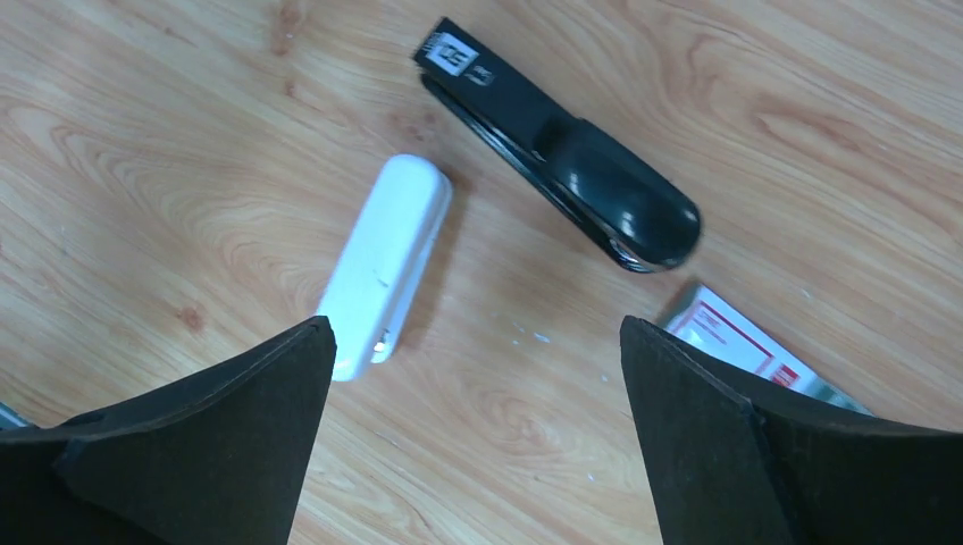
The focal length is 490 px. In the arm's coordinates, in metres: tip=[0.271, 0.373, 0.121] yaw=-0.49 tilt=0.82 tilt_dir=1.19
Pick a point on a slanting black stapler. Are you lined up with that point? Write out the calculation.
Slanting black stapler: pixel (568, 170)
Spot straight below the gripper: (493, 291)
Offset right in the image ≈ 0.035 m
Offset up in the image ≈ 0.053 m
Image right, in the arm's axes = (cos(yaw), sin(yaw)) = (cos(-0.49), sin(-0.49)) = (0.882, -0.471)
Image up, in the arm's axes = (-sin(yaw), cos(yaw)) = (0.471, 0.882)
Move = offset right · image right + offset up · image up = 0.035 · (0.882, -0.471) + 0.053 · (0.471, 0.882) = (0.056, 0.030) m
Goal = tip + move = (0.271, 0.373) + (0.056, 0.030) = (0.327, 0.403) m
Distance to move = √(0.056² + 0.030²) = 0.064 m
Lined up (within 0.02 m)? 0.064 ≥ 0.02, so no
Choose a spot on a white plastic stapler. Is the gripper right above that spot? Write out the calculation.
White plastic stapler: pixel (386, 261)
Spot straight below the gripper: (493, 291)
Offset right in the image ≈ -0.040 m
Offset up in the image ≈ 0.018 m
Image right, in the arm's axes = (cos(yaw), sin(yaw)) = (cos(-0.49), sin(-0.49)) = (0.882, -0.471)
Image up, in the arm's axes = (-sin(yaw), cos(yaw)) = (0.471, 0.882)
Move = offset right · image right + offset up · image up = -0.040 · (0.882, -0.471) + 0.018 · (0.471, 0.882) = (-0.027, 0.035) m
Goal = tip + move = (0.271, 0.373) + (-0.027, 0.035) = (0.244, 0.408) m
Distance to move = √((-0.027)² + 0.035²) = 0.044 m
Lined up (within 0.02 m)? 0.044 ≥ 0.02, so no
